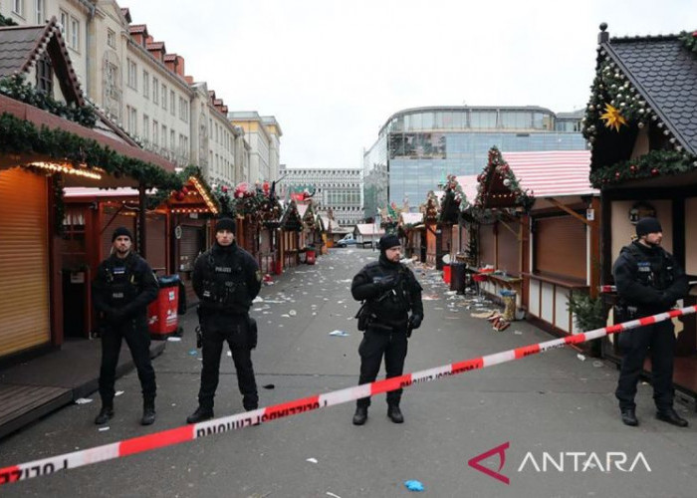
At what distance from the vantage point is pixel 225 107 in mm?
59375

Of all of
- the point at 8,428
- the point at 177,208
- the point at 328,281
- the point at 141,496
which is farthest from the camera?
the point at 328,281

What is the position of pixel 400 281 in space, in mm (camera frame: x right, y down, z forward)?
(522, 323, 5184)

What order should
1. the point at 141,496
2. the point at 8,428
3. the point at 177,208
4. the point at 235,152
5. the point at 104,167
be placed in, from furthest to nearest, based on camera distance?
1. the point at 235,152
2. the point at 177,208
3. the point at 104,167
4. the point at 8,428
5. the point at 141,496

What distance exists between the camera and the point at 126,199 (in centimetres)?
980

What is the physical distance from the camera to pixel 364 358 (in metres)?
5.18

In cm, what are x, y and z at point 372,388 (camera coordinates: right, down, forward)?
(19, 109, 405)

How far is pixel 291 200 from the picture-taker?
30078 millimetres

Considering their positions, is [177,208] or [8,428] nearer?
[8,428]

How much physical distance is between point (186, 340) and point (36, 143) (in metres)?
5.30

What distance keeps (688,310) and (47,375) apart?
24.1 feet

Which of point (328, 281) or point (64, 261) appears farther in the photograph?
point (328, 281)

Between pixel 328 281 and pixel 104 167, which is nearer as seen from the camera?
pixel 104 167

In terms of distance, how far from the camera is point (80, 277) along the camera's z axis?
917 centimetres

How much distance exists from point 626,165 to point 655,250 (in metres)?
1.95

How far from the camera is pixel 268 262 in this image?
25484 millimetres

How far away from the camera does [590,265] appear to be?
8.50m

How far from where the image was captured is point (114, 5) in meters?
32.9

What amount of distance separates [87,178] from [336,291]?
1135 cm

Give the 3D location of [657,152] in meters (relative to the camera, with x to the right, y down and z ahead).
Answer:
(3.61, -1.12, 6.07)

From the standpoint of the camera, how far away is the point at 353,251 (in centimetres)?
7219

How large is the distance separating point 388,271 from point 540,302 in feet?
22.5

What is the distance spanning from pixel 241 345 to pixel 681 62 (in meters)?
6.69
